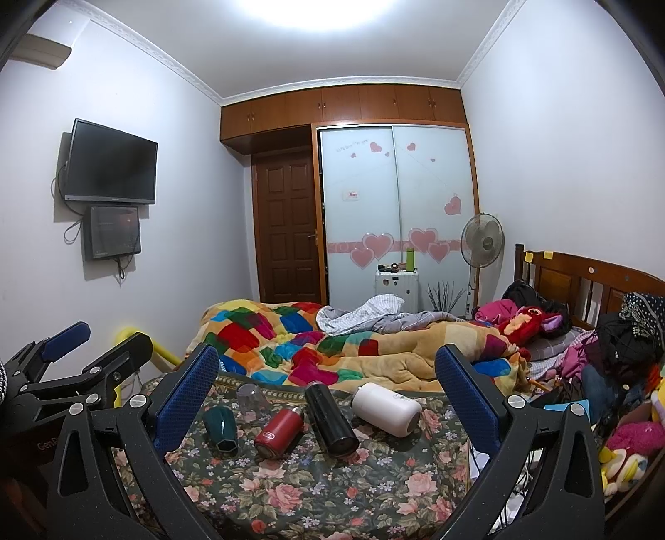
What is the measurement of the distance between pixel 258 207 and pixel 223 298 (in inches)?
47.78

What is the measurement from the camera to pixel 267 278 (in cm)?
312.5

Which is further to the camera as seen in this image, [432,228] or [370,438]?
[432,228]

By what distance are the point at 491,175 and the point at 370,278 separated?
144.9 cm

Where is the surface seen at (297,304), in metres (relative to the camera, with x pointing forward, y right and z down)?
(1.423, -0.146, 0.166)

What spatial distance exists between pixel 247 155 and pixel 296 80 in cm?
118.5

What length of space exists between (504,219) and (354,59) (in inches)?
72.42

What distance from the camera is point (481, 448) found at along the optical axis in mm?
63

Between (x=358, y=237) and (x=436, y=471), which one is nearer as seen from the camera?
(x=436, y=471)

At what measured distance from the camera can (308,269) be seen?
3027 mm

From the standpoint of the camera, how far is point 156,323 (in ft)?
4.78

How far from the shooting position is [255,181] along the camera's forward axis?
2940 millimetres

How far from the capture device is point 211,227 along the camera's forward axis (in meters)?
2.24

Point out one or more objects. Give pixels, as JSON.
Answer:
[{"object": "wooden headboard", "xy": [589, 283]}]

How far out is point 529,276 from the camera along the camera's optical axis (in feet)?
4.12

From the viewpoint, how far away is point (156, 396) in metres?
0.07

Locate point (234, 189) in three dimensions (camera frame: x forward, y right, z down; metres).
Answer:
(2.678, -1.016, -0.964)

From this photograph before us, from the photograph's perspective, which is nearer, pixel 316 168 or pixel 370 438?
pixel 370 438
